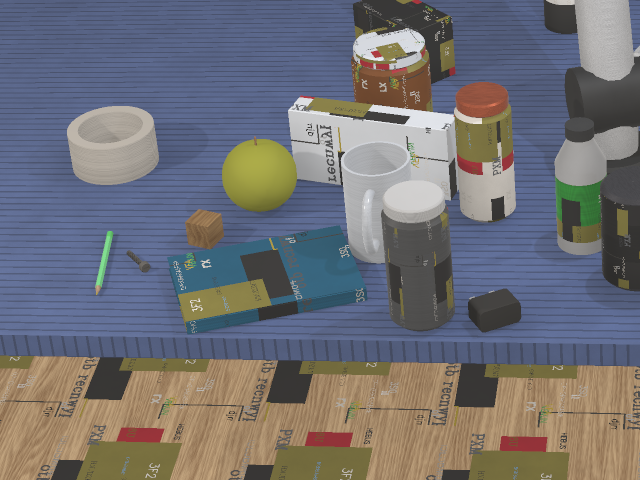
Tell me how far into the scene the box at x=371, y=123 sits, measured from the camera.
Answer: 8.0 feet
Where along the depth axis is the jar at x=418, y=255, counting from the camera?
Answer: 7.2 feet
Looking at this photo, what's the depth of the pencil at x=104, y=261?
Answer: 7.8 feet
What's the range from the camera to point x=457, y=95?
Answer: 7.7 feet
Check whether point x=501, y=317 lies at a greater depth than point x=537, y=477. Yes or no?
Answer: no
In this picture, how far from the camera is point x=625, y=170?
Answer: 7.4 feet
